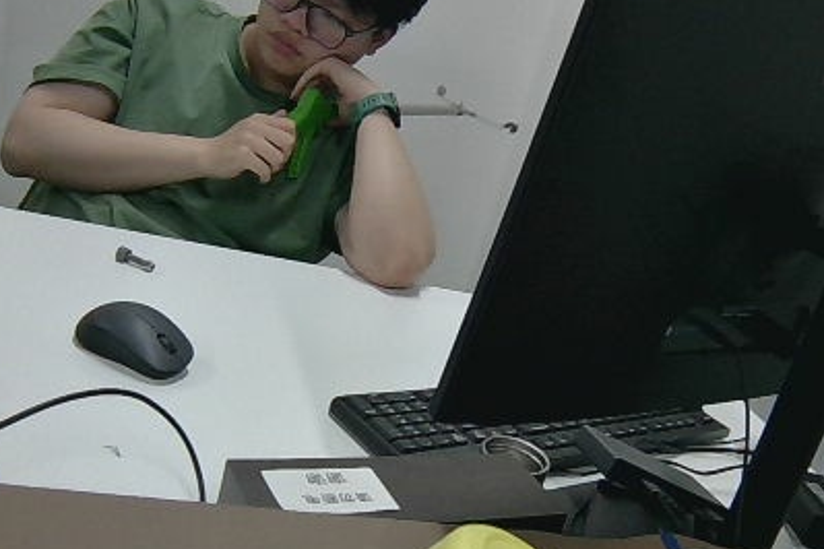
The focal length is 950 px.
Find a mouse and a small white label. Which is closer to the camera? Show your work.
Mouse: pixel (129, 333), depth: about 82.2 cm
Small white label: pixel (345, 488), depth: about 62.3 cm
Compare the depths: 62.3 < 82.2
Closer: small white label
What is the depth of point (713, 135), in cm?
58.5
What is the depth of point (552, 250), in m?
0.559
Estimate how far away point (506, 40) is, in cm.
236.5
